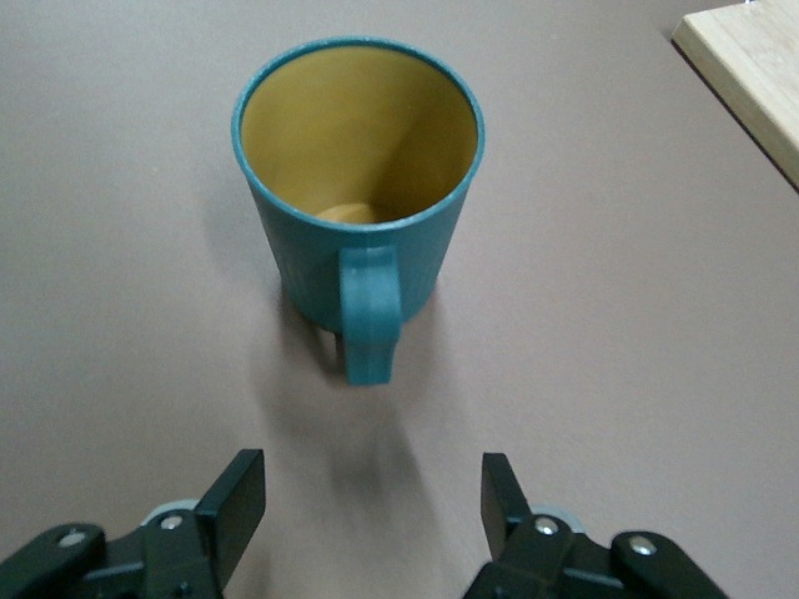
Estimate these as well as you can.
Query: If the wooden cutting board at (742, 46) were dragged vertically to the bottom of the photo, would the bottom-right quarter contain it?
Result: yes
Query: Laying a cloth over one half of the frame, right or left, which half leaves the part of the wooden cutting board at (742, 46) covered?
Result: right
